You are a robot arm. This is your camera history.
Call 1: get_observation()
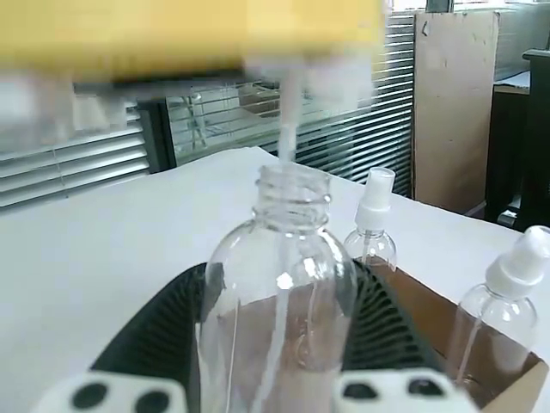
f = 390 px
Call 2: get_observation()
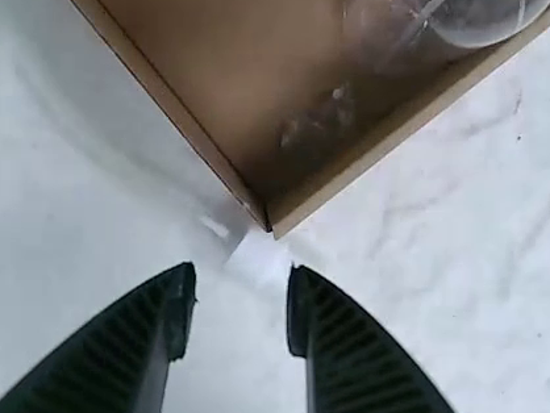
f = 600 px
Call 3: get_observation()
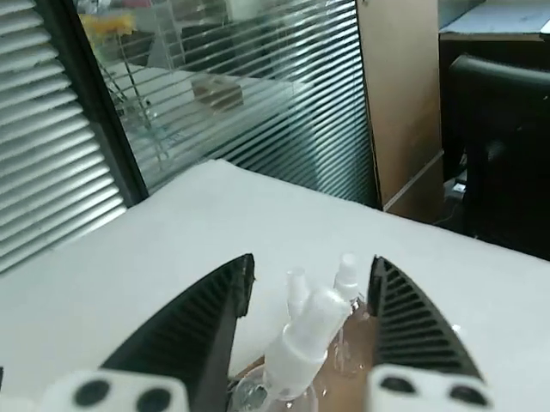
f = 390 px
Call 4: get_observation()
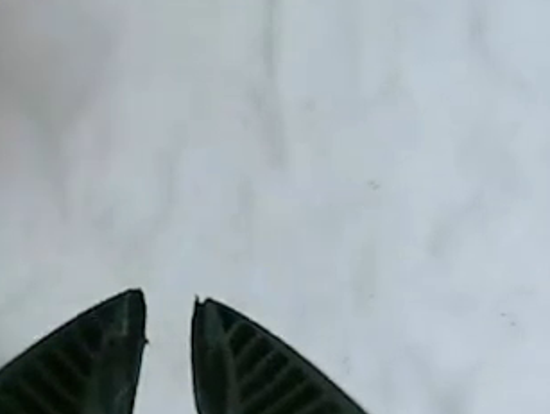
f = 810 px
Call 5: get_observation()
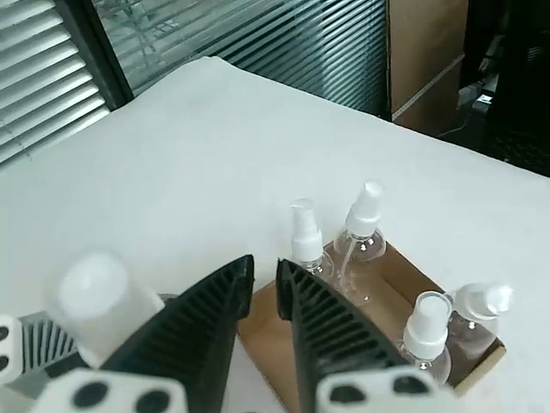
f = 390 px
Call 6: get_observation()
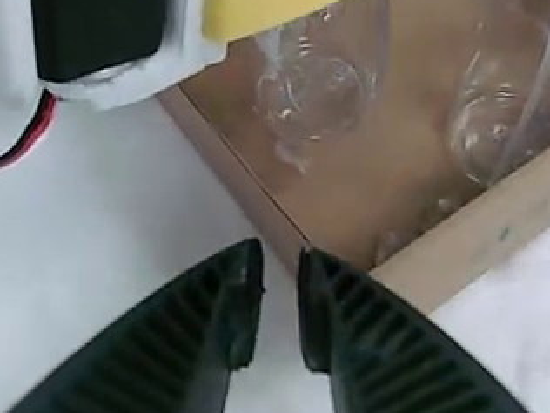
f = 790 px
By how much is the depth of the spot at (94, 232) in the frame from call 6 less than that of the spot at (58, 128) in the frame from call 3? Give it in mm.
373 mm
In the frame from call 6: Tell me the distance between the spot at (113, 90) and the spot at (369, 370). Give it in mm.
approximately 67 mm
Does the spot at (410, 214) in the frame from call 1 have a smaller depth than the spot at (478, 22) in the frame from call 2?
no
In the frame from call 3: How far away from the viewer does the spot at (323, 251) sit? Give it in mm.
approximately 562 mm
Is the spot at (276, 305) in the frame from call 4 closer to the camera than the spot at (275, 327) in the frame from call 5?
yes
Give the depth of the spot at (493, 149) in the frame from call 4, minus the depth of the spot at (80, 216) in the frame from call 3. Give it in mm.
-513 mm
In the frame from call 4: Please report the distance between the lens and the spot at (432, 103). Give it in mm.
approximately 194 mm
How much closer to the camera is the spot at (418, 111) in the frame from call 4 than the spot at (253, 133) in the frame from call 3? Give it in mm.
772 mm
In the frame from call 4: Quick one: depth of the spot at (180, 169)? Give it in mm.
approximately 196 mm
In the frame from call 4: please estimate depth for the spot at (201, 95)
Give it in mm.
approximately 193 mm
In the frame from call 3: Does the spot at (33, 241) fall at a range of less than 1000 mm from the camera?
yes
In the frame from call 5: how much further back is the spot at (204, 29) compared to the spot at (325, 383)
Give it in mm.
approximately 699 mm
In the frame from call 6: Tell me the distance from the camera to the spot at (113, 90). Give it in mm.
approximately 139 mm
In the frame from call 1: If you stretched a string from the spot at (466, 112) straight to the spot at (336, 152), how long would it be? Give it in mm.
approximately 463 mm
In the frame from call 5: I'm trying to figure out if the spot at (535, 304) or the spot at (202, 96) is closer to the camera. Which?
the spot at (535, 304)
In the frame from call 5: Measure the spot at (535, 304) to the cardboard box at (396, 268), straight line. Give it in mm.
approximately 125 mm
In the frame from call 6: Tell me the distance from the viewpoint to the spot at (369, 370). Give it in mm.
approximately 106 mm
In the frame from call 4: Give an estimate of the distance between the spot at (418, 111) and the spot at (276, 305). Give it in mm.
approximately 57 mm
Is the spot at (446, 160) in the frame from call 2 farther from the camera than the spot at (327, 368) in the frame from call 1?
yes
